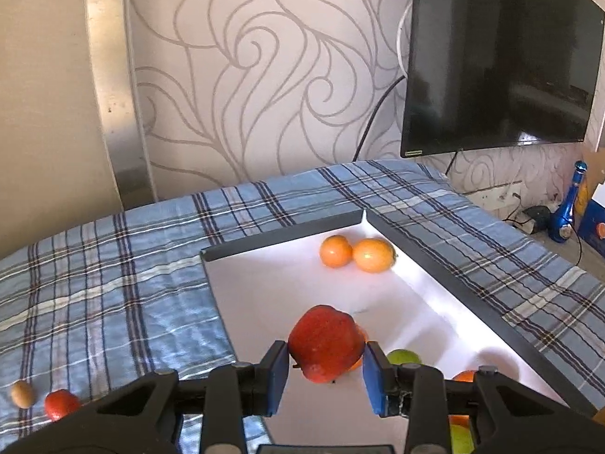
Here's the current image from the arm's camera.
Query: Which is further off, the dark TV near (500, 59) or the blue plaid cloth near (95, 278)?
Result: the dark TV
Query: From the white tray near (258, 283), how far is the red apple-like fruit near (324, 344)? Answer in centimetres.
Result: roughly 18.4 centimetres
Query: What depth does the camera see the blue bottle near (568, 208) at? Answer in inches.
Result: roughly 39.6 inches
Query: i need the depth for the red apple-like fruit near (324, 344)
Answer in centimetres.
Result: roughly 14.0 centimetres
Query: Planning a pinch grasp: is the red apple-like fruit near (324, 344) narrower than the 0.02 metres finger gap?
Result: no
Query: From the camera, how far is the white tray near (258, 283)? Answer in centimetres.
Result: roughly 31.2 centimetres
